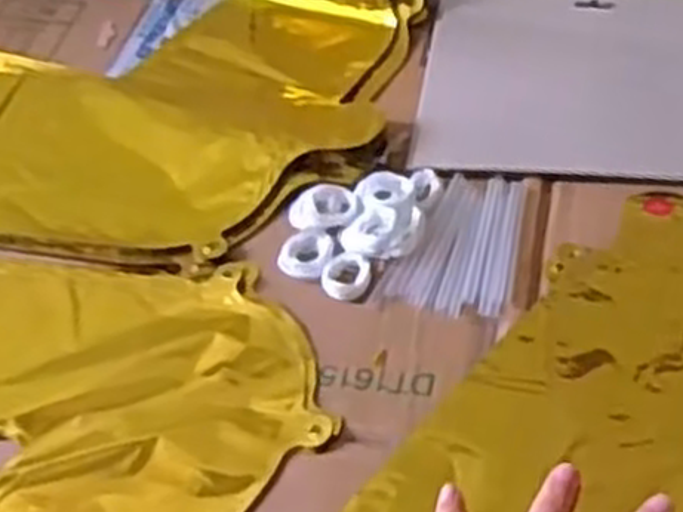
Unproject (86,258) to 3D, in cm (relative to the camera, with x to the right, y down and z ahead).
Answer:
(-12.9, 0.1, 61.9)

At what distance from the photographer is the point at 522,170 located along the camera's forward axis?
0.618m

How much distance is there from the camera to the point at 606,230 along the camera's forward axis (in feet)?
1.911

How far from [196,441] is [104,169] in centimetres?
19.3

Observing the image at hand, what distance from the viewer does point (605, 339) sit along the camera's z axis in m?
0.536

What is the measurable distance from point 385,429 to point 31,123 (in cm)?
29.9

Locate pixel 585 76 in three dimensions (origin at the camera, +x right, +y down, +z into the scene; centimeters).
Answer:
(14.7, -10.8, 66.7)

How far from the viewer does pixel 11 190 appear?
0.658 meters

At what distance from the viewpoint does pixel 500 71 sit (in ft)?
2.231

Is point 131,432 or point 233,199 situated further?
point 233,199

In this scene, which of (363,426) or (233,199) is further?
(233,199)

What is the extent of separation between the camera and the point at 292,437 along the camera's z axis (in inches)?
20.68

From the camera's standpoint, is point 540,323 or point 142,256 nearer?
point 540,323

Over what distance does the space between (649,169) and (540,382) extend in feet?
0.521

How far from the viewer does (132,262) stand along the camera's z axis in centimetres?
61.4

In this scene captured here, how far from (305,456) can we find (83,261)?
0.578 ft

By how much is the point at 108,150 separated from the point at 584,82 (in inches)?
10.86

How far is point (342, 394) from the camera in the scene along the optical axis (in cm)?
54.2

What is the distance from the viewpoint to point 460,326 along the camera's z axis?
0.553 meters

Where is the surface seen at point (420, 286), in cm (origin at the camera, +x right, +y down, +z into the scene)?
(4.0, 1.5, 56.9)

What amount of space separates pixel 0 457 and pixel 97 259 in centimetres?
11.9
